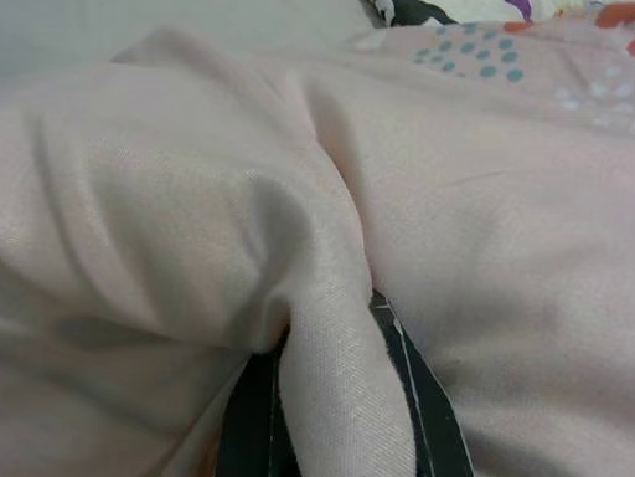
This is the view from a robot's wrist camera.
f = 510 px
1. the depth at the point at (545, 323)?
About 0.086 meters
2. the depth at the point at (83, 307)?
About 0.084 meters
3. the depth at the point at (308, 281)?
About 0.070 meters
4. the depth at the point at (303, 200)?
About 0.077 meters
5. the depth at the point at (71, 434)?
About 0.107 meters
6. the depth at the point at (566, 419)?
About 0.081 meters
